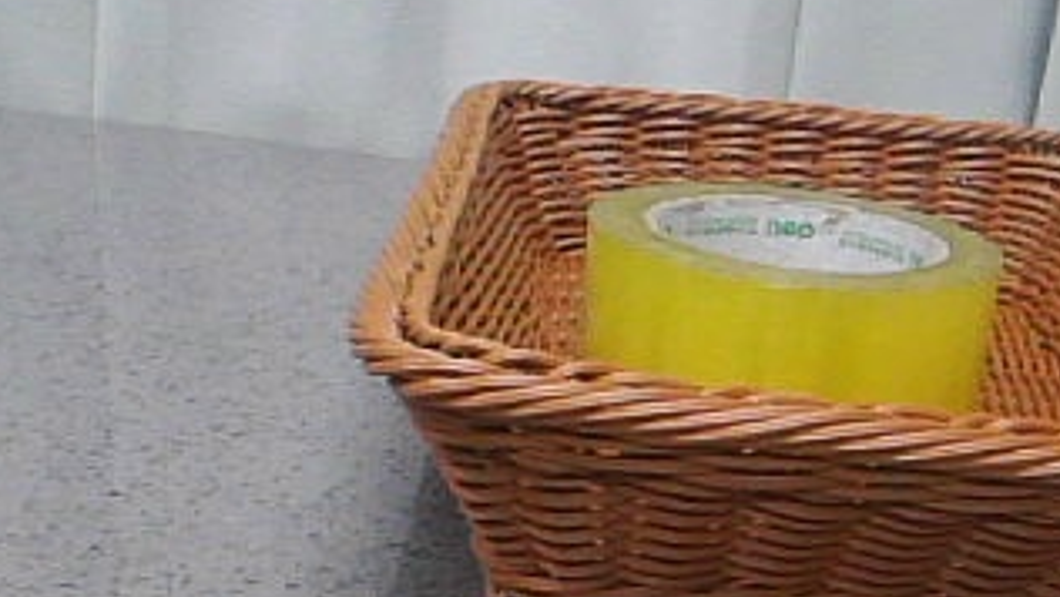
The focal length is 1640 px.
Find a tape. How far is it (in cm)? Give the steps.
Pixel: (769, 286)
Edges: (589, 265), (992, 317)
Span in the image = sqrt((992 - 589)^2 + (317 - 265)^2) = 406 px
True span: about 10.3 cm
Depth = focal length * true span / span in the image = 1640 * 10.3 / 406 = 41.6 cm
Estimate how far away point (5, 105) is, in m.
0.759
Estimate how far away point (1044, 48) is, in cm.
75.8
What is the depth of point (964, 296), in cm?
40.9
